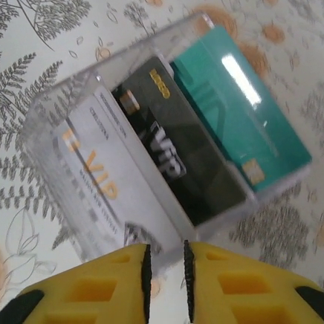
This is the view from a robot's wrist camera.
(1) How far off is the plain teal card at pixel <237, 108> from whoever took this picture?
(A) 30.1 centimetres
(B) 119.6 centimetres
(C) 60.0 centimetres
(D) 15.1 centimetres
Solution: D
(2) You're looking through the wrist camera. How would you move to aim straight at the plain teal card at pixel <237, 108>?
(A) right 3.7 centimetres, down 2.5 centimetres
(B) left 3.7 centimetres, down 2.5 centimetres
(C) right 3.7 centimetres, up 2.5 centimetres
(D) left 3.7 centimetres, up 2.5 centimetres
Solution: C
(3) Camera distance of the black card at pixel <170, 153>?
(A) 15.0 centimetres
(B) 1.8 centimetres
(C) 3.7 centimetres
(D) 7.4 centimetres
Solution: A
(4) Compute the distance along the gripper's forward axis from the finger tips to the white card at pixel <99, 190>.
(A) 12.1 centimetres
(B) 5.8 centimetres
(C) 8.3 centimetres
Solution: B
